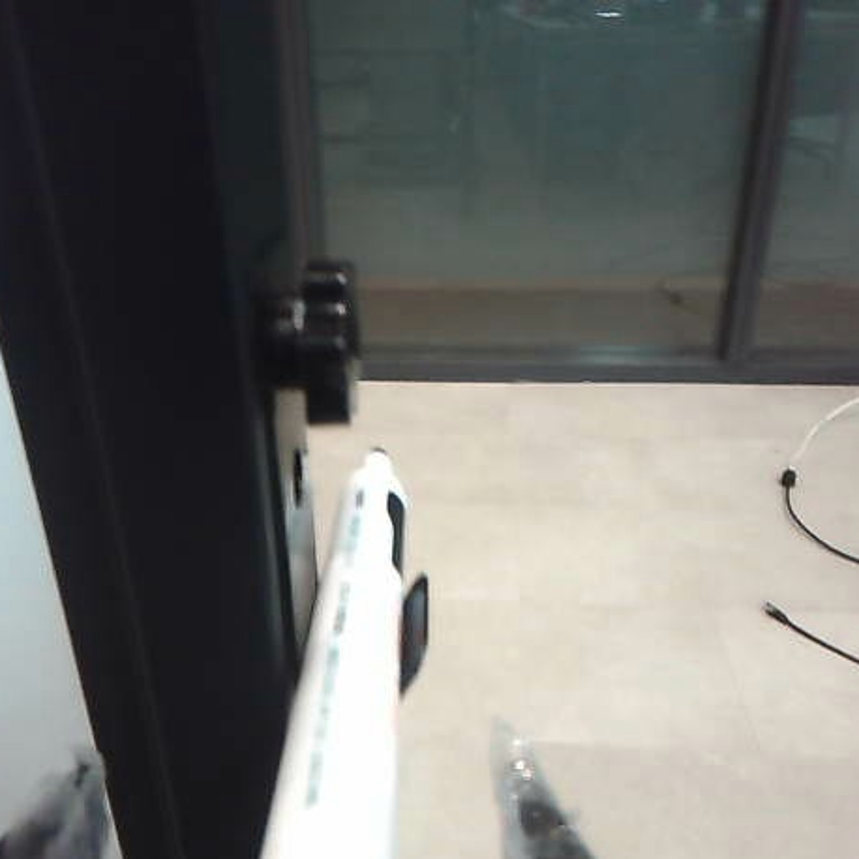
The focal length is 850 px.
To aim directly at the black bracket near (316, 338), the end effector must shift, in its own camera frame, up.
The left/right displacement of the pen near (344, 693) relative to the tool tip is 0.4 cm to the right.
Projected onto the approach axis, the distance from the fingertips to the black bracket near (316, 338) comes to 3.4 cm.
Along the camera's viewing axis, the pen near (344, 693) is 11.5 cm out.
